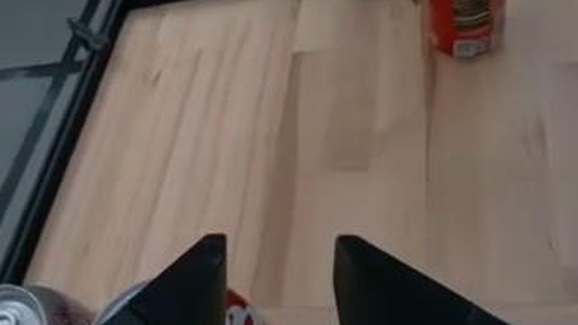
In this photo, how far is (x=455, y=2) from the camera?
18.62 inches

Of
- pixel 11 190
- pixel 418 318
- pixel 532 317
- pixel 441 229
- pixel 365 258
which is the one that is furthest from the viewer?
pixel 11 190

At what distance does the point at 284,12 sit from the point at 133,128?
0.217 m

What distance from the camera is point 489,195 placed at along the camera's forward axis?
452 mm

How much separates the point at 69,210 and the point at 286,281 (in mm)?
256

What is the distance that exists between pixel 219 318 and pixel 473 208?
39.1 centimetres

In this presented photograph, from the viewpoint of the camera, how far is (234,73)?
61.1 centimetres

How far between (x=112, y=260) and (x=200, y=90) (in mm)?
211

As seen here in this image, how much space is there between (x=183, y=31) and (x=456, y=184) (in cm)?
38.5

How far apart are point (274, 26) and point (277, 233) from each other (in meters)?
0.262

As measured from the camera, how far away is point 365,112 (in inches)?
20.90

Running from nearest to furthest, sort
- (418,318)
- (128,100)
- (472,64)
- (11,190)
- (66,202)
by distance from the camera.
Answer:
(418,318) < (472,64) < (66,202) < (128,100) < (11,190)

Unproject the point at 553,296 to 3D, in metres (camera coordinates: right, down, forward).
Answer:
(0.179, 0.092, 0.398)

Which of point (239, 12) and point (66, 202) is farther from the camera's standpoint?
point (239, 12)

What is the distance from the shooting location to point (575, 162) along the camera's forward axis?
44.8 cm

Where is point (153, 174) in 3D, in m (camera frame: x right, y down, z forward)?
(-0.140, 0.012, 0.563)

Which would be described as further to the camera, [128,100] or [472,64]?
[128,100]

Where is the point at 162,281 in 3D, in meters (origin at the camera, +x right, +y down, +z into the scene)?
(-0.019, 0.018, 0.081)

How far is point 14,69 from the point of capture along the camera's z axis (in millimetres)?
2255

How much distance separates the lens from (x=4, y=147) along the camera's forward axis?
1.994 meters

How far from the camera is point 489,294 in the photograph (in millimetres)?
409

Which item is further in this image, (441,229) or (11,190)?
(11,190)

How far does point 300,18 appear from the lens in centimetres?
63.1
